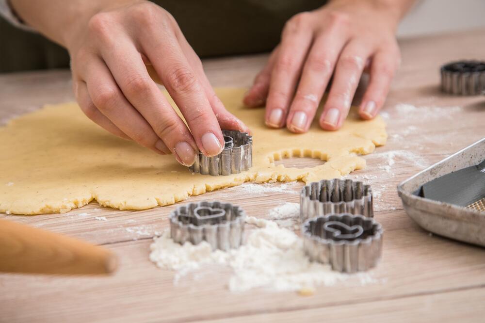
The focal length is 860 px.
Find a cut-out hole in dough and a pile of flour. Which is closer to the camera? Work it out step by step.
Cut-out hole in dough: at (298, 158), depth ≈ 68.1 cm
Pile of flour: at (250, 259), depth ≈ 51.9 cm
Comparison: 51.9 < 68.1
Closer to the camera: pile of flour
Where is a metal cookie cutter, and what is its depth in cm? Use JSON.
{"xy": [344, 241], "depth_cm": 50.2}
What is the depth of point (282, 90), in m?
0.760
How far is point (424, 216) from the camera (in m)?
0.524
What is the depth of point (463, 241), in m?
0.523
